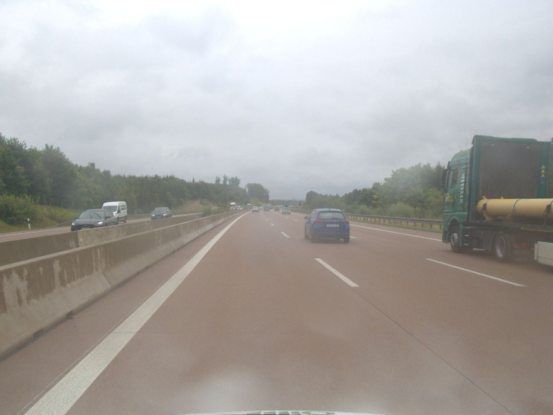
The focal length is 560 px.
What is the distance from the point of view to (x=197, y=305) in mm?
8761

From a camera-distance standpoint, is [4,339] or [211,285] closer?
[4,339]

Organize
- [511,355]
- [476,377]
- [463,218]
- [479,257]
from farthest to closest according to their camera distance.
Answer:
[463,218], [479,257], [511,355], [476,377]

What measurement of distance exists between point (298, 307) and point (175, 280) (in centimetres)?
381

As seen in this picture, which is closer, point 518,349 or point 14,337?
point 14,337

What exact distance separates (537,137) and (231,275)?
11142 mm

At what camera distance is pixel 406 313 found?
8302mm

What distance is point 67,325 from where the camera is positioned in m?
7.15

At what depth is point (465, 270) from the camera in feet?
46.5

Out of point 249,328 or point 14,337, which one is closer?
point 14,337

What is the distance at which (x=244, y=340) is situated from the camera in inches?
260

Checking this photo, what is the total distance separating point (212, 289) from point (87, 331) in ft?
12.3

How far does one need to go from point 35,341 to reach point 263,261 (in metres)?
10.3

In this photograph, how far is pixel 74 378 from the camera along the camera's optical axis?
4.94 m

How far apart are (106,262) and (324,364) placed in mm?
5861

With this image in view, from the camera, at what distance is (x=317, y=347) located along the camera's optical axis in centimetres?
626

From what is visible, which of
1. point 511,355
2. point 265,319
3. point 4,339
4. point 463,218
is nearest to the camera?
point 4,339

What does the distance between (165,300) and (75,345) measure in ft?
10.1

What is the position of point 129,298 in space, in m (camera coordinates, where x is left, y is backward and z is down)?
(2.45, -9.27, 1.45)

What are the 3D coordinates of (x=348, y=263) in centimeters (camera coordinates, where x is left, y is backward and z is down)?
(-204, -1593, 150)

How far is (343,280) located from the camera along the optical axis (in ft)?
38.6

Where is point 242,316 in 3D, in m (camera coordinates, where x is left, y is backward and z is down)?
(0.49, -7.89, 1.48)

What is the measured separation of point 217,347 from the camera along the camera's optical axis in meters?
6.14
